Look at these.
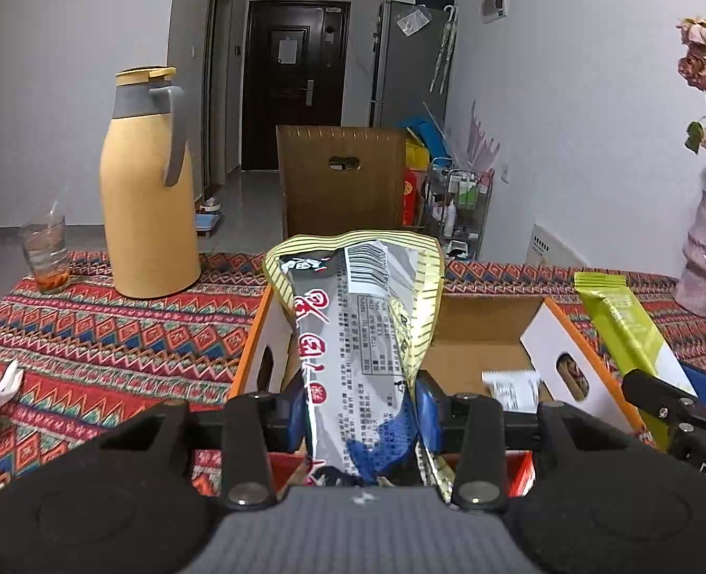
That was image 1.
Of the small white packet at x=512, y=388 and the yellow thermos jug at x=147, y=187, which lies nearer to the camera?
The small white packet.
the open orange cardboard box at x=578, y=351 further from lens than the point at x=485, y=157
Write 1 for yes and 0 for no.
0
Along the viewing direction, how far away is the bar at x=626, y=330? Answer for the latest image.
About 17.9 cm.
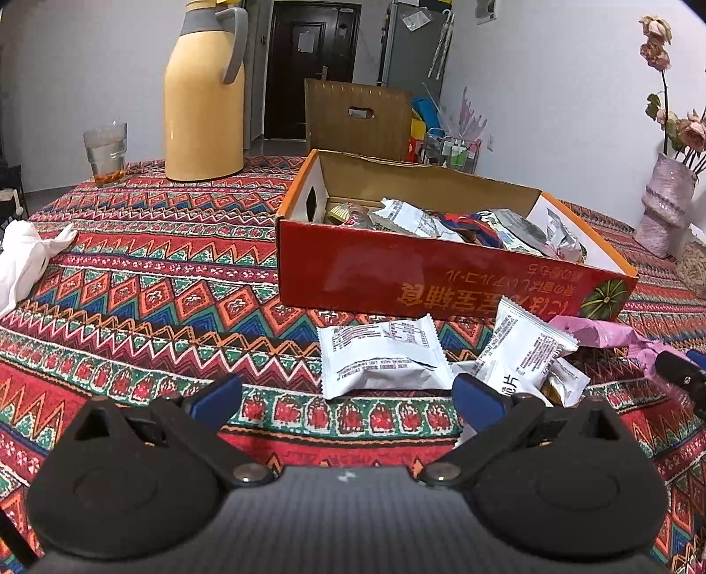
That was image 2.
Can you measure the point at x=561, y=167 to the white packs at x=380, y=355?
About 133.8 cm.
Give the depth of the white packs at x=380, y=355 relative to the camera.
About 18.9 cm.
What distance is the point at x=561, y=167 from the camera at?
About 106.4 cm.
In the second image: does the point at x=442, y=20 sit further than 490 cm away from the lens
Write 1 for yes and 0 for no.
0
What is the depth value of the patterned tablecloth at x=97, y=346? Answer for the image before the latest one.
About 39.6 cm.
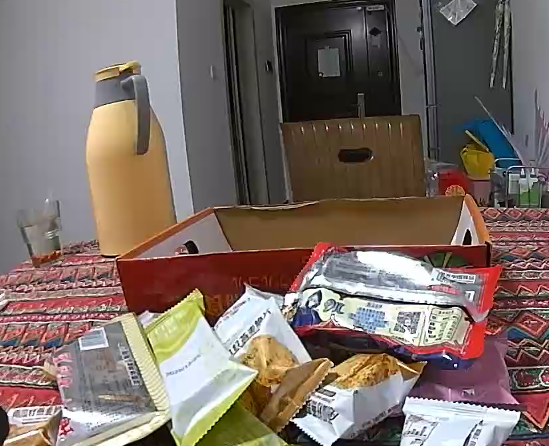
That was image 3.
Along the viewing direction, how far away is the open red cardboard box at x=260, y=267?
About 39.8 cm.
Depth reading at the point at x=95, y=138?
About 76.1 cm.
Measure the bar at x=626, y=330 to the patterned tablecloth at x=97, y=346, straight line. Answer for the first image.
About 50.5 cm.
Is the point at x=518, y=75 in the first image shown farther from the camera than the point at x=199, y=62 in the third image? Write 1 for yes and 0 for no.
0
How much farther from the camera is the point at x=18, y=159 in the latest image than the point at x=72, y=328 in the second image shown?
310.1 cm.
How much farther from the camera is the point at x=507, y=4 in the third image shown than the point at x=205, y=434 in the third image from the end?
260.0 cm.
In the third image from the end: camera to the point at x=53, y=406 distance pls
About 30.3 cm.
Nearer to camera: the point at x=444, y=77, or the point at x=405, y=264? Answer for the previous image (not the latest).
The point at x=405, y=264.
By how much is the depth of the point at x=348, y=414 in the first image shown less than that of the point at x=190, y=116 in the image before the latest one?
27.6 cm.
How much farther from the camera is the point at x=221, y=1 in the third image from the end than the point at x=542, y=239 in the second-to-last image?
263.3 cm.
